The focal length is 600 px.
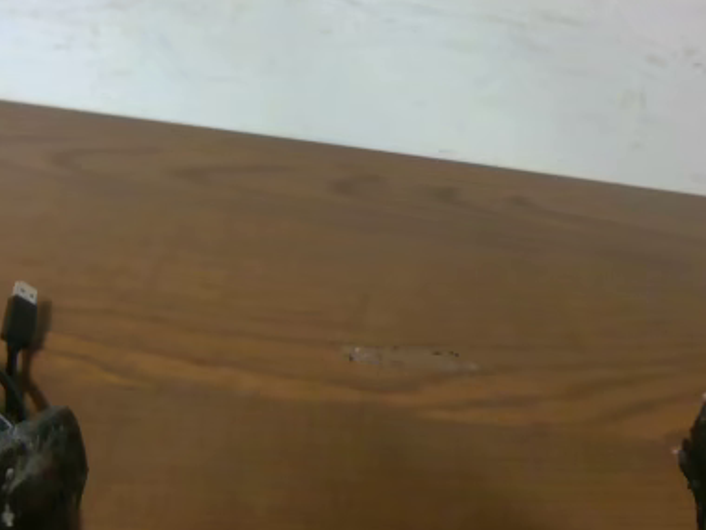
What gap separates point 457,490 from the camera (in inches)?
11.40

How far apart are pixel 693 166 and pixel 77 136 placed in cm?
60.6

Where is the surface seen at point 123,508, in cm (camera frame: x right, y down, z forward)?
(-9.8, 10.4, 26.3)

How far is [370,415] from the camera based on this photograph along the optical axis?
12.66 inches

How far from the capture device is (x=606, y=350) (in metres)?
0.391

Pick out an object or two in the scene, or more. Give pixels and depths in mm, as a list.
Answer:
- faint scuff (407, 357): 362 mm

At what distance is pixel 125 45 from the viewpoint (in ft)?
1.855

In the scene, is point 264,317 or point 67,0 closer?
point 264,317

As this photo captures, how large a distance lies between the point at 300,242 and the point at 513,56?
0.919ft

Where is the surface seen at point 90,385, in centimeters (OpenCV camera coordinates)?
(-13.5, 6.2, 31.6)

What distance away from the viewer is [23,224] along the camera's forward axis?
42.8cm

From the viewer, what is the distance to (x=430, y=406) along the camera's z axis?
0.332m

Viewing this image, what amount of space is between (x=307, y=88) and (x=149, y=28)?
6.06 inches

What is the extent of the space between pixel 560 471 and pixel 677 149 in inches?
16.89

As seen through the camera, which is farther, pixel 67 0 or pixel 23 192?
pixel 67 0

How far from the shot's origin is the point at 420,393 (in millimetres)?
340

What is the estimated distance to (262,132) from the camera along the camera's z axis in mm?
607

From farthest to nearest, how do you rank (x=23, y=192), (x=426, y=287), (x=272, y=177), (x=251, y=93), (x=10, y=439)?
(x=251, y=93) > (x=272, y=177) > (x=23, y=192) > (x=426, y=287) > (x=10, y=439)
